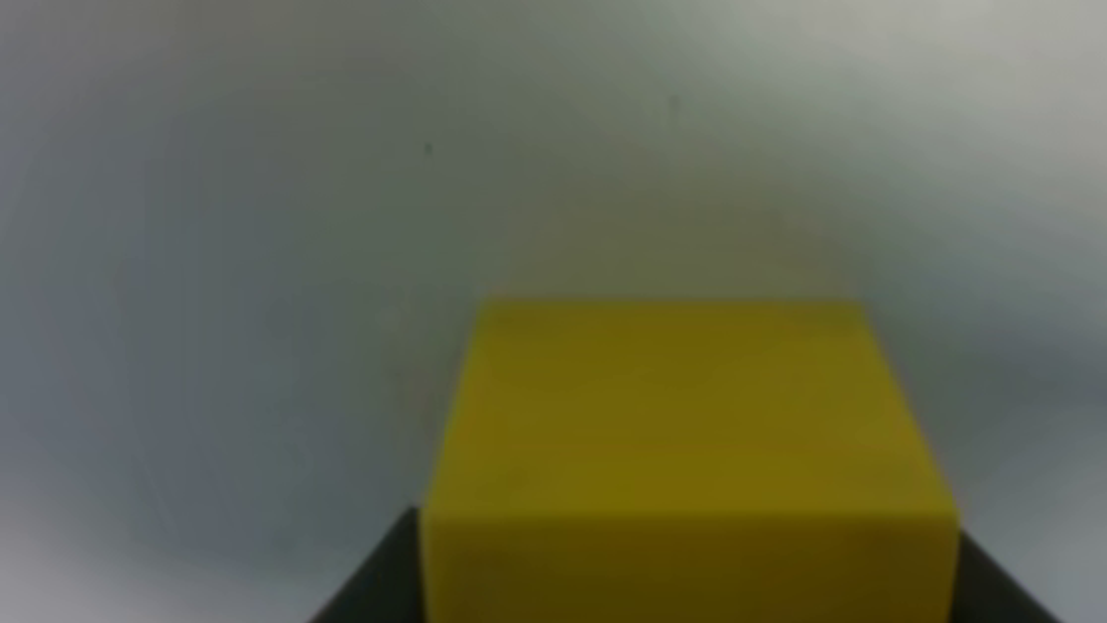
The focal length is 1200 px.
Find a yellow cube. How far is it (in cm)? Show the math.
Position in the image: (689, 512)
Edges: (423, 515), (957, 515)
Span in the image = 957 - 423 = 534 px
Actual span ~ 4.3 cm
Depth = focal length * actual span / span in the image = 1200 * 4.3 / 534 = 9.7 cm
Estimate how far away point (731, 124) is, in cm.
12.2
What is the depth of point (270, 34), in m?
0.117
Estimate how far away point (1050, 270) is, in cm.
13.1
